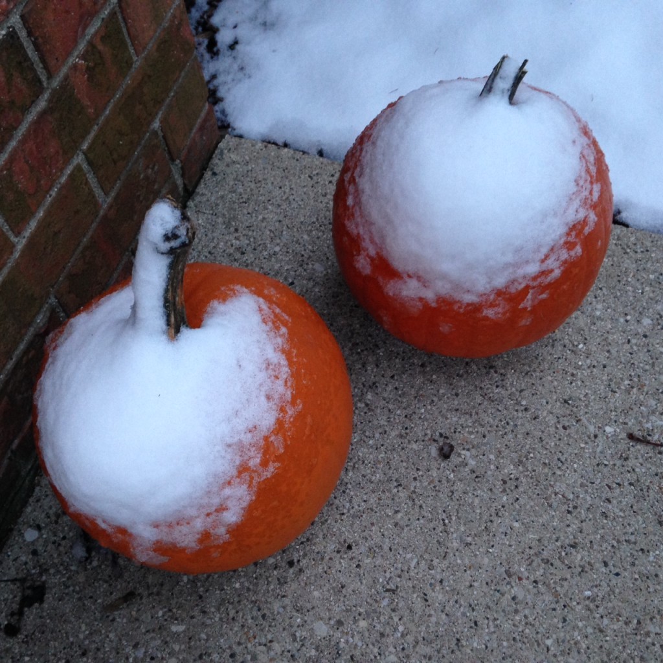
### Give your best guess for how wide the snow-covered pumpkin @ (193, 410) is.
About 29.8cm.

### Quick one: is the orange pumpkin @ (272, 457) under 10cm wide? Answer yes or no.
No.

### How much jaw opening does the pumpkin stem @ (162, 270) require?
About 3.8cm.

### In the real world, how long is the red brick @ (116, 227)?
About 19.9cm.

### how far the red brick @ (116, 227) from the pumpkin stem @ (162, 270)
About 31.1cm.

